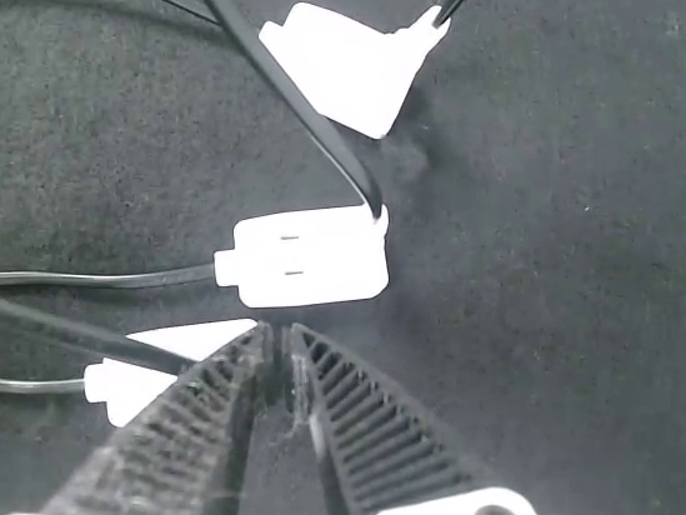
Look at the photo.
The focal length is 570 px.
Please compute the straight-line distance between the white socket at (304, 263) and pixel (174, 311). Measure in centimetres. 4.9 cm
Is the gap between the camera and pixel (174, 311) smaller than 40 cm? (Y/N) Y
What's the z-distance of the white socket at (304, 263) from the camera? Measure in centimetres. 18.0 cm
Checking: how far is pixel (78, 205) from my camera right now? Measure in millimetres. 193 mm
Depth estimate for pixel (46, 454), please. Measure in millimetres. 180 mm
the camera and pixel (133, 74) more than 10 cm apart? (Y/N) Y
